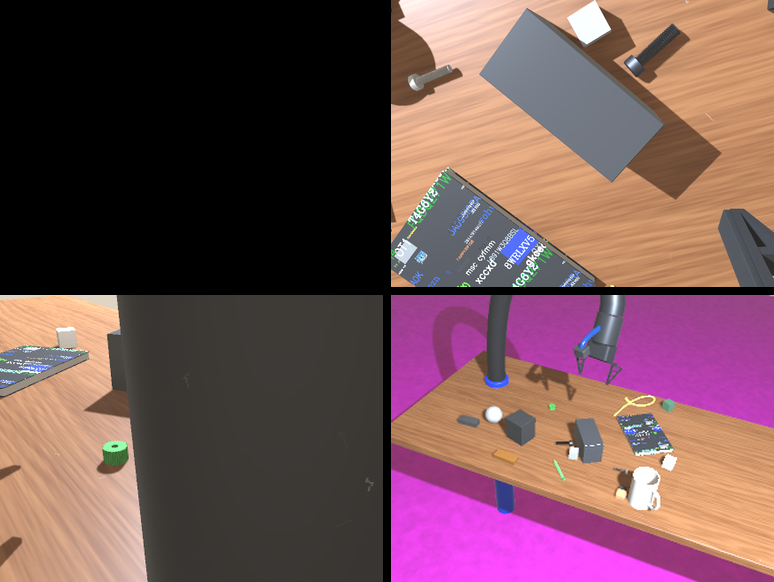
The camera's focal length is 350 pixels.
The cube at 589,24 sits 11.5 in from the camera.
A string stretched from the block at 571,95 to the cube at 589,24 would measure 2.8 in.
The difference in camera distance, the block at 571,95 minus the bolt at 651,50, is -1.8 in.
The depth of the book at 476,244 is 14.4 in.
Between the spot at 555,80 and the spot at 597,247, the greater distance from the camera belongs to the spot at 597,247.
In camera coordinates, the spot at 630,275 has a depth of 14.7 in.
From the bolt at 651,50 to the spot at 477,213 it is 9.1 in.
